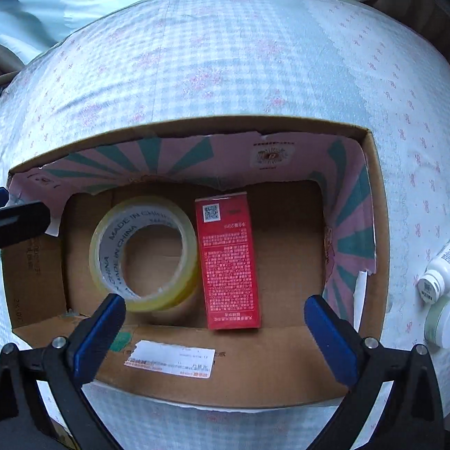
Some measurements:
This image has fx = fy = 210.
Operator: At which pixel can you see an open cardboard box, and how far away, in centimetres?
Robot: 247,370, 11.6cm
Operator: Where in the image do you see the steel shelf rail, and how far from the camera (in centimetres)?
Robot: steel shelf rail not visible
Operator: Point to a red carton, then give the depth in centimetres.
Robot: 230,263, 15.0cm
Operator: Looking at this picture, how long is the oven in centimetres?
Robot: no oven in view
